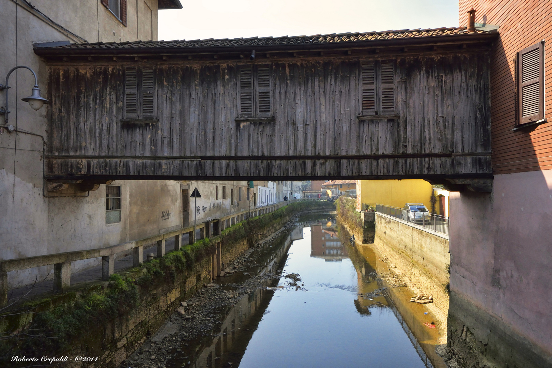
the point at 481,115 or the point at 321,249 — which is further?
the point at 321,249

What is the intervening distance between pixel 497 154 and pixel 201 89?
22.2 feet

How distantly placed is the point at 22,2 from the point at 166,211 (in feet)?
32.1

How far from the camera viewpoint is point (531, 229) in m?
5.95

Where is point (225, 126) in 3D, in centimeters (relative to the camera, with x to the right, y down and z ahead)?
(-124, -139, 828)

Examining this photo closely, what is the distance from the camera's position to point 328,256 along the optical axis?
922 inches

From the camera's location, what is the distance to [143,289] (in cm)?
872

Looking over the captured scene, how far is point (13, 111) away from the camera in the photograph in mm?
7340

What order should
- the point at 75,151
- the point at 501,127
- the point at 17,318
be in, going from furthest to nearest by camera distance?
the point at 75,151, the point at 501,127, the point at 17,318

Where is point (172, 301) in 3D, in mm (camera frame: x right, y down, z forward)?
(-3142, 3567, 10359)

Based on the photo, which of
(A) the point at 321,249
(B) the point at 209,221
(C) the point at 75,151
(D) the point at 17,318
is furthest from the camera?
(A) the point at 321,249

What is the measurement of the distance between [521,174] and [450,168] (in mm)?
1434

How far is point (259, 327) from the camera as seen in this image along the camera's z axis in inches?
428

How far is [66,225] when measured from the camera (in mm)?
8922

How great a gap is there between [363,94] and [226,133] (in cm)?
337

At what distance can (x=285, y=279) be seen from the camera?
16594mm

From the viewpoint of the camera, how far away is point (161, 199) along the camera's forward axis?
1526 centimetres

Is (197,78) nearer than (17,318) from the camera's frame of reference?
No

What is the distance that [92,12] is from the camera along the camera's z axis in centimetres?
1049

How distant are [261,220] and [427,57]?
68.6 ft

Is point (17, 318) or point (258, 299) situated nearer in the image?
point (17, 318)

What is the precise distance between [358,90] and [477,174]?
3.19m

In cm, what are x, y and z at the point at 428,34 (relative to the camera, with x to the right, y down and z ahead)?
(335, -328, 751)
